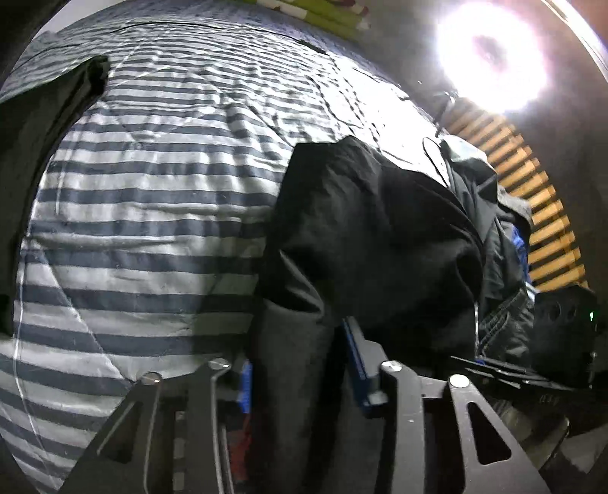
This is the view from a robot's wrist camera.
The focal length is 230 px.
Where along the depth axis is the black pants at (361, 236), counting from the camera? Give it in cm.
=> approx. 12.7 cm
For the log: distance between the black pants at (361, 236) and the striped bedding at (152, 198)? Give it in cm.
=> approx. 12.1 cm
Is the striped bedding at (152, 198) more distant from the camera than 6 cm? True or false?
=> true
In terms of distance to the camera, which is greater: the spot at pixel (374, 231) or the spot at pixel (322, 430)?
=> the spot at pixel (374, 231)
how far away is the spot at pixel (130, 224) from the spot at pixel (460, 312)
Give it in cm.
=> approx. 20.7 cm
what depth is the spot at pixel (371, 395) at
Give it in cm.
=> approx. 6.9 cm
